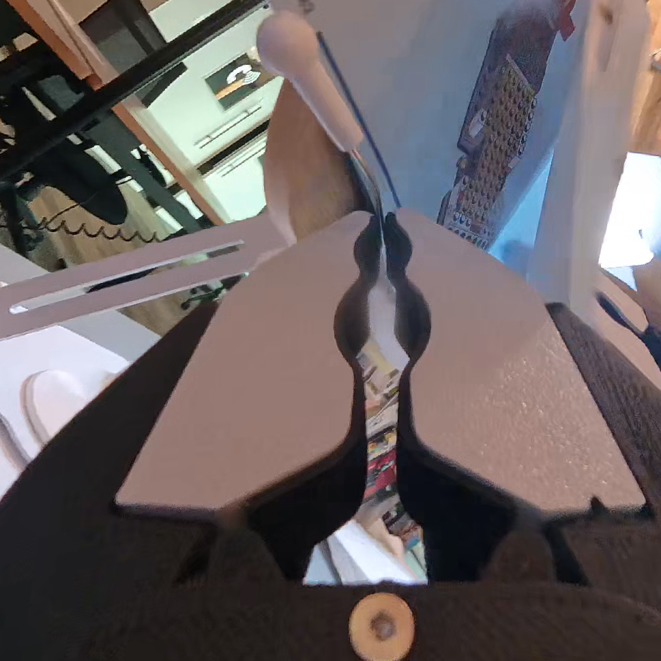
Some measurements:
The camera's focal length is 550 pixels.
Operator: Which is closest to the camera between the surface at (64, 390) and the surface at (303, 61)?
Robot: the surface at (303, 61)
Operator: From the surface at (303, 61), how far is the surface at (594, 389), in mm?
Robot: 72 millimeters
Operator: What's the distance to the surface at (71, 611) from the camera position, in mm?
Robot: 62 millimeters
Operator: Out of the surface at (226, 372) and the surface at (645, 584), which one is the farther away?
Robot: the surface at (226, 372)
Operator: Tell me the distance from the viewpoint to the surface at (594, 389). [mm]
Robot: 78 millimeters
